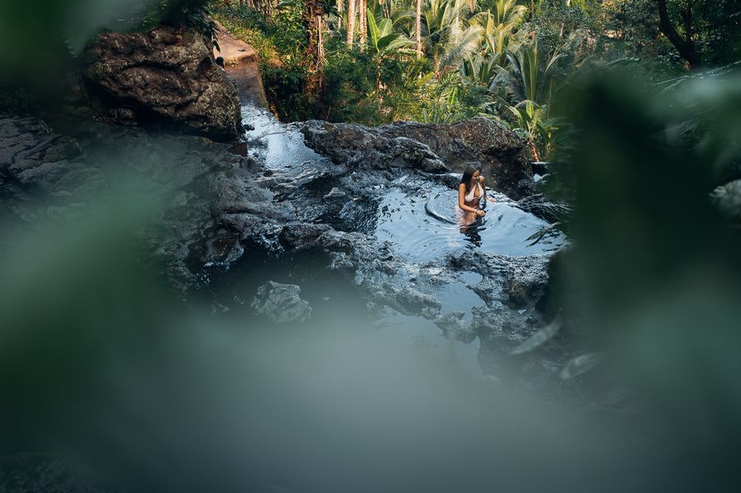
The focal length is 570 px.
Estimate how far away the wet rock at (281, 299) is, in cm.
360.0
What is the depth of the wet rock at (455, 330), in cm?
408.2
